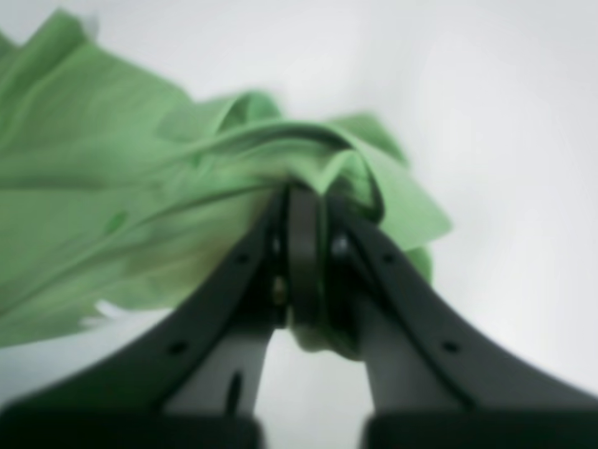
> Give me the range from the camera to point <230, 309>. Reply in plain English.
Close to 6.9 cm.
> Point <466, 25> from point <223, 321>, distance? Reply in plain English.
29.7 cm or so.
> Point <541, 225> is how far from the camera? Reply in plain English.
Roughly 23.0 cm.
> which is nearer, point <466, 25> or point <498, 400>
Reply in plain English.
That's point <498, 400>.
